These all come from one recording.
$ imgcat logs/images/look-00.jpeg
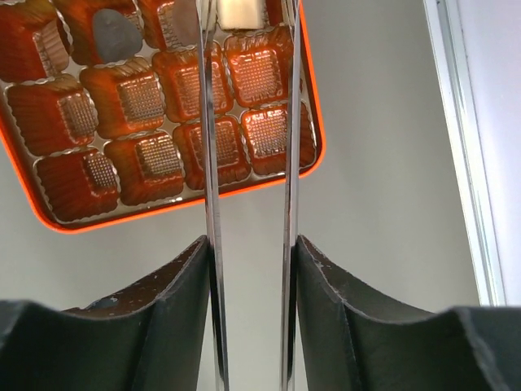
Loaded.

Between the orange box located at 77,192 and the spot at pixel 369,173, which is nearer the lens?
the orange box located at 77,192
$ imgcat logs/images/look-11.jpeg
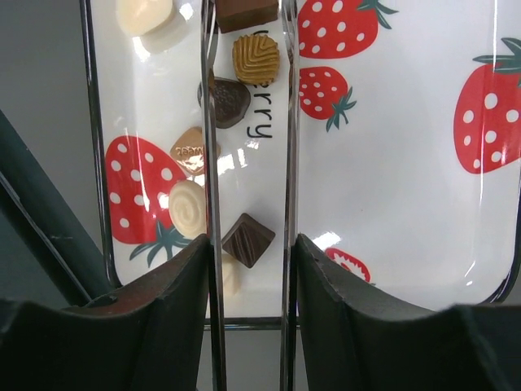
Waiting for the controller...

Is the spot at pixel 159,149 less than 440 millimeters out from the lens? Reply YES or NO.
YES
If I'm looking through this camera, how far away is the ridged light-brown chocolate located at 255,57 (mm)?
about 185 millimeters
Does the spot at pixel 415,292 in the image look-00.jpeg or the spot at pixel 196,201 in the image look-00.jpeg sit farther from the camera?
the spot at pixel 415,292 in the image look-00.jpeg
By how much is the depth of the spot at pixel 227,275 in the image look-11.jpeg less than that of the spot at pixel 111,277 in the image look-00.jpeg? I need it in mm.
59 millimeters
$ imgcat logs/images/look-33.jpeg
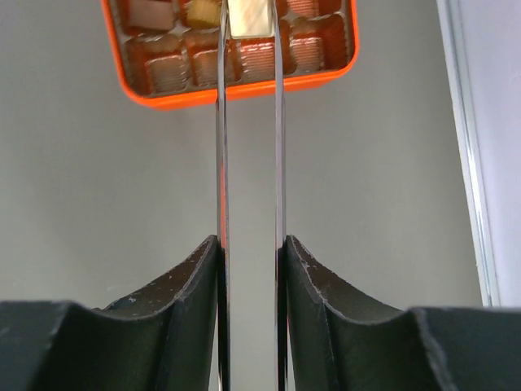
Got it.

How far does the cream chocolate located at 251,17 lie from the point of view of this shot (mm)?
about 149 millimeters
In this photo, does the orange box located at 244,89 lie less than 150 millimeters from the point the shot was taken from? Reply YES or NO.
NO
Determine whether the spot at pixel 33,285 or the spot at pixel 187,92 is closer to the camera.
the spot at pixel 187,92
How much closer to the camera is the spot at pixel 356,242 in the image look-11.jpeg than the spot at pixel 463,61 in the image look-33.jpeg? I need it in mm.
105 millimeters
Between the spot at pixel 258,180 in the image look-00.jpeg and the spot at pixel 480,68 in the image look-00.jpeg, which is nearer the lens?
the spot at pixel 258,180 in the image look-00.jpeg
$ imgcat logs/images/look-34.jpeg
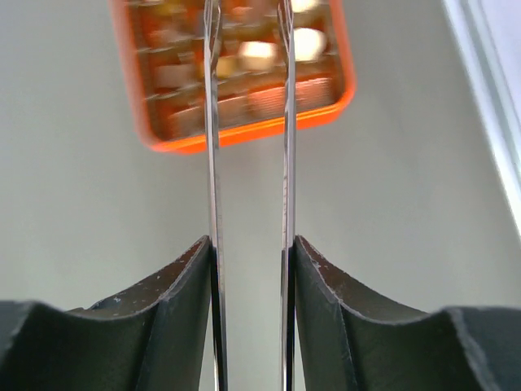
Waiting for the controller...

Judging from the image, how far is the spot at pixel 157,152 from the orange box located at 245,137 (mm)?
about 101 millimeters
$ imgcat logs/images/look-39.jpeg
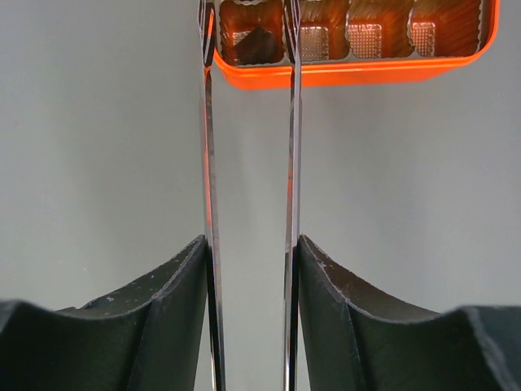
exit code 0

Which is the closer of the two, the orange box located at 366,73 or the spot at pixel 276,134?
the orange box located at 366,73
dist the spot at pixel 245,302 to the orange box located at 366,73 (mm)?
about 213 millimeters
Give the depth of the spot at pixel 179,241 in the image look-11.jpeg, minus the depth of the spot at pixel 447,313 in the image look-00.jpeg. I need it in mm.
179 millimeters
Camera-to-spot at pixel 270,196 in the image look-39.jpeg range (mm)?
about 274 millimeters
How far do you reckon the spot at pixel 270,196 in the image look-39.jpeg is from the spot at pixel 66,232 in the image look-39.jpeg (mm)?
about 182 millimeters
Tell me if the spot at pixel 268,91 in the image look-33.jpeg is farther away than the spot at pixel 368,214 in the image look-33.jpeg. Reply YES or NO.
NO
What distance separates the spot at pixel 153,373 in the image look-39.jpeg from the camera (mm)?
about 67 millimeters
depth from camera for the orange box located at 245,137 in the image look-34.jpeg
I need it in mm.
about 303 millimeters
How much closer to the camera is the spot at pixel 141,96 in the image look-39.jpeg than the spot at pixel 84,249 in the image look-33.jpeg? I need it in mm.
44 millimeters
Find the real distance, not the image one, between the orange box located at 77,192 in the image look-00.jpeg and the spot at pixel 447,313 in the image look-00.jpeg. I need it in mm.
about 243 millimeters
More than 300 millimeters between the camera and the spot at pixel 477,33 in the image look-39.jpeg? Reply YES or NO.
NO
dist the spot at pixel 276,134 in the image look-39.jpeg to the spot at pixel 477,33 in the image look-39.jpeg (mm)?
about 152 millimeters
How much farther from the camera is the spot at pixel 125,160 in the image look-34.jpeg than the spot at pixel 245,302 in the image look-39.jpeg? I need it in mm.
52 millimeters
